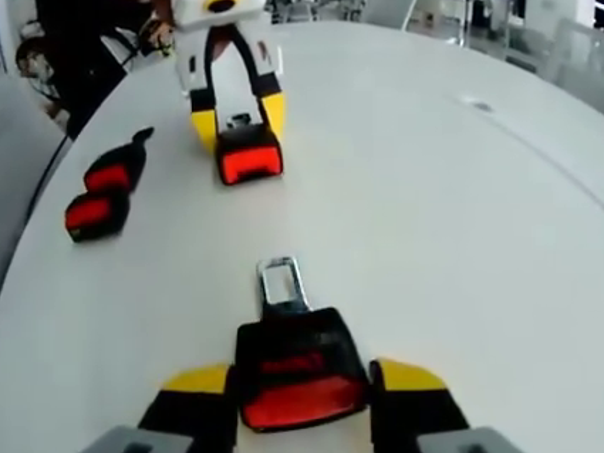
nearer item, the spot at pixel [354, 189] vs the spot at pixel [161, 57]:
The spot at pixel [354, 189].
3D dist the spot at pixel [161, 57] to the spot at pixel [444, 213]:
123.4 cm.
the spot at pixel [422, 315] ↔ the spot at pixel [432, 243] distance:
5.5 cm.
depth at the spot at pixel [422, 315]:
14.3 cm.
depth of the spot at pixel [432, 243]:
17.9 cm.
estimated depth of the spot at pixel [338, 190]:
22.4 cm.
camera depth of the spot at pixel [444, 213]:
19.9 cm.
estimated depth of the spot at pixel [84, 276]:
17.3 cm.
